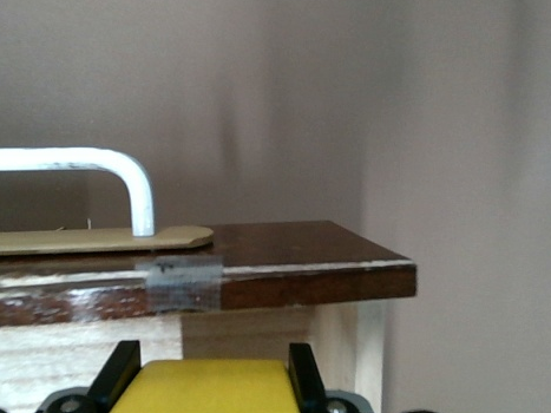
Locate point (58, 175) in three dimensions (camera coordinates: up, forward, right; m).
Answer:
(0.020, 0.284, -0.139)

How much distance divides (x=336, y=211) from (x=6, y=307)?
0.757ft

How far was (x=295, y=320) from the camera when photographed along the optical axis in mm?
210

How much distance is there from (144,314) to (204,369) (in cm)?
2.9

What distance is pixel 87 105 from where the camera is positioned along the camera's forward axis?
280mm

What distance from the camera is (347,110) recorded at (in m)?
0.311

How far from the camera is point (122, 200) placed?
295mm

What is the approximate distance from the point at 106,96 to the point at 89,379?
7.07 inches

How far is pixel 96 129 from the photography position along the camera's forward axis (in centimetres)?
28.4

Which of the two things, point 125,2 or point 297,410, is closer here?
point 297,410

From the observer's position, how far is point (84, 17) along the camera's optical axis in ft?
0.886

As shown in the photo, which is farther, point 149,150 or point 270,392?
point 149,150

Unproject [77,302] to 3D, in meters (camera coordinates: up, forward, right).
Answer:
(-0.029, 0.133, -0.059)

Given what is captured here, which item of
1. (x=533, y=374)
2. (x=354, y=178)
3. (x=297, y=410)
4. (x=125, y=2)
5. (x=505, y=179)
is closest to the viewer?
(x=297, y=410)

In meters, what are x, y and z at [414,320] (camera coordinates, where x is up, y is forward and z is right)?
(-0.086, 0.351, 0.104)

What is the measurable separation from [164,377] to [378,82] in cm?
24.2

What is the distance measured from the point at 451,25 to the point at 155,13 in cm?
19.7

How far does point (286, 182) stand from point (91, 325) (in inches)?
6.90

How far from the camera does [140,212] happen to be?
166 millimetres

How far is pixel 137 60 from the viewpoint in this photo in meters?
0.281

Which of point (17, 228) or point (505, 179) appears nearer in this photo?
point (17, 228)

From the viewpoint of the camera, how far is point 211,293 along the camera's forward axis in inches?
5.80

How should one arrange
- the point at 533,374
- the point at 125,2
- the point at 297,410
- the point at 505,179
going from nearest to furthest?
the point at 297,410, the point at 125,2, the point at 505,179, the point at 533,374
